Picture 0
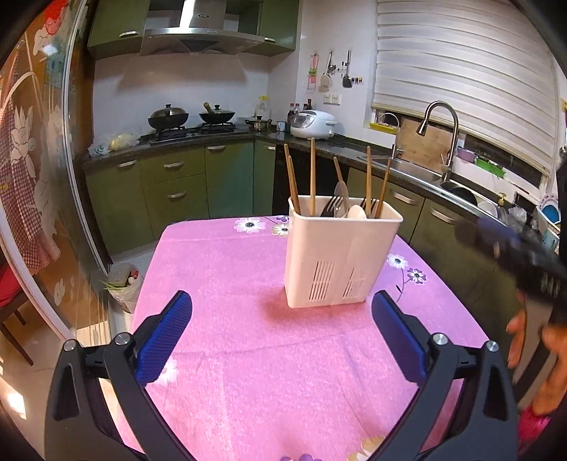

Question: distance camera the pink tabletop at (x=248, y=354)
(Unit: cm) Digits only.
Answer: 24.6

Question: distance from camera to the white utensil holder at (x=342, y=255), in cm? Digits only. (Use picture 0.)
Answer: 26.5

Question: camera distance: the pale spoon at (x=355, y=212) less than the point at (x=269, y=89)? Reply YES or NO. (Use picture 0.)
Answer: YES

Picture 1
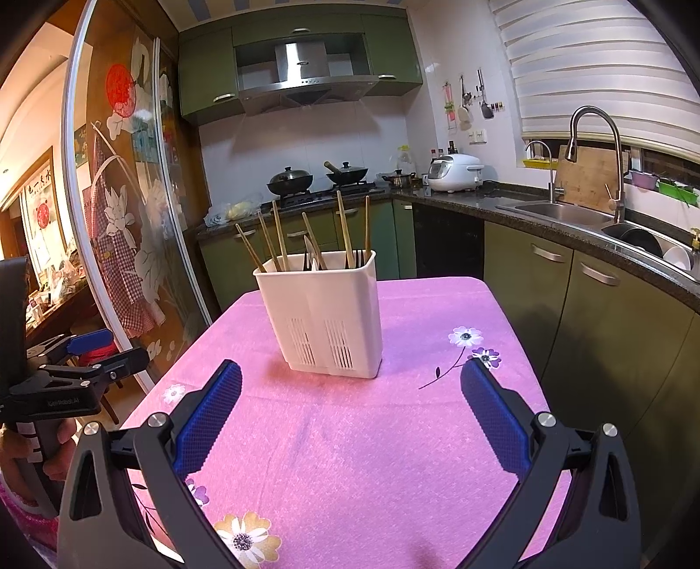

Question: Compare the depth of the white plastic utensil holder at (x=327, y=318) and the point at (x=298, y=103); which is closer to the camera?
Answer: white plastic utensil holder at (x=327, y=318)

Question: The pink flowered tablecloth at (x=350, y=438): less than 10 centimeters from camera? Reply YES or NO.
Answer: NO

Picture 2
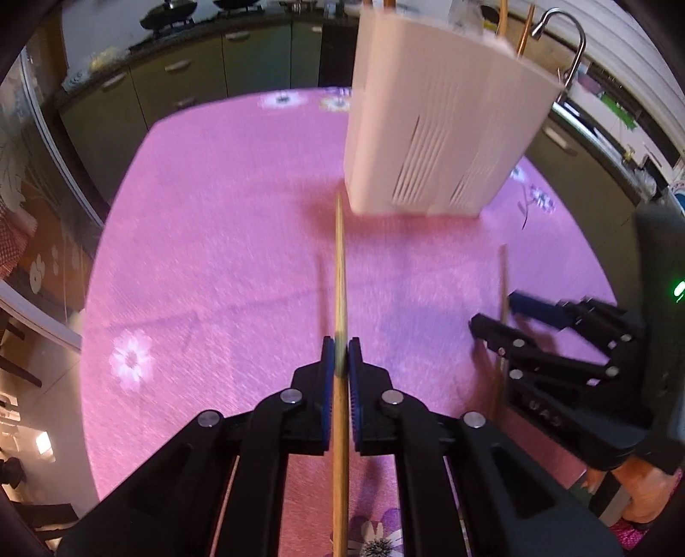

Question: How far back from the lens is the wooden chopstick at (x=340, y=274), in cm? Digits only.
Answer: 15.8

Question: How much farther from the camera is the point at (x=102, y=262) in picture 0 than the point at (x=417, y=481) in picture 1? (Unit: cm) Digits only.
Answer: 86.8

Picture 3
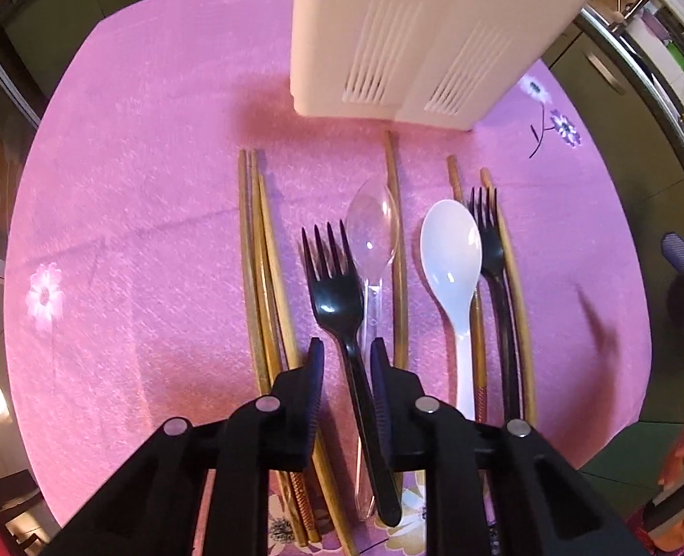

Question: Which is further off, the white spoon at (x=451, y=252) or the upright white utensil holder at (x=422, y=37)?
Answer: white spoon

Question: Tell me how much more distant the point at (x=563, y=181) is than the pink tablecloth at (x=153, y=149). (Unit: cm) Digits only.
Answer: 5.2

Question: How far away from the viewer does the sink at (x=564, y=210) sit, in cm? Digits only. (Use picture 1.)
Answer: 76.3

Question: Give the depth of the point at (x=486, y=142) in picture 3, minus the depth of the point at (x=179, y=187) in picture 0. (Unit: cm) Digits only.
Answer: -121.0

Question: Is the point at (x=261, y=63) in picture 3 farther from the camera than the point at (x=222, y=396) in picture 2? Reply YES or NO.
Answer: YES

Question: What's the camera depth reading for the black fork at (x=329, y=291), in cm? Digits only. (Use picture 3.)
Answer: 14.9

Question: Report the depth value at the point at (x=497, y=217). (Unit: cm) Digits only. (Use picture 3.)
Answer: 17.5

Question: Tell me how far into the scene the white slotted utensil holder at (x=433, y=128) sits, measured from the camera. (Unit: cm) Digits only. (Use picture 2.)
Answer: 13.8

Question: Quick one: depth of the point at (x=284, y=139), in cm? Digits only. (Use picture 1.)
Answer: 186.2

